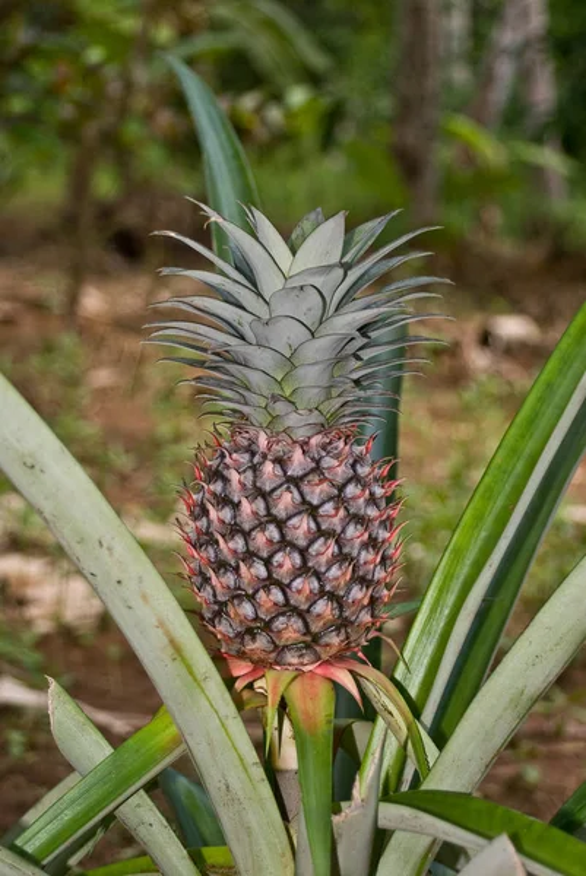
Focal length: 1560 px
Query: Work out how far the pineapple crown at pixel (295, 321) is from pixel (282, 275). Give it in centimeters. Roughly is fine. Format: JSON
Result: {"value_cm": 3}
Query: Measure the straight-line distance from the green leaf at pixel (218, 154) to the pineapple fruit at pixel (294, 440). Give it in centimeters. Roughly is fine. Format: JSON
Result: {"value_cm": 27}
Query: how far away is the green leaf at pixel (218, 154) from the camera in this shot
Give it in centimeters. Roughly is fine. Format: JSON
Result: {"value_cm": 106}
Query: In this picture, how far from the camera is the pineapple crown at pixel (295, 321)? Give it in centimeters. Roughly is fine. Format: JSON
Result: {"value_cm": 87}
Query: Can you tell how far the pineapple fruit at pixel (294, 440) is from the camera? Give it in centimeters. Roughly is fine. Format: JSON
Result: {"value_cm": 89}
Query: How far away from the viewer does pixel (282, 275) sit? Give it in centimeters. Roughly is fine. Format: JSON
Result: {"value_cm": 89}
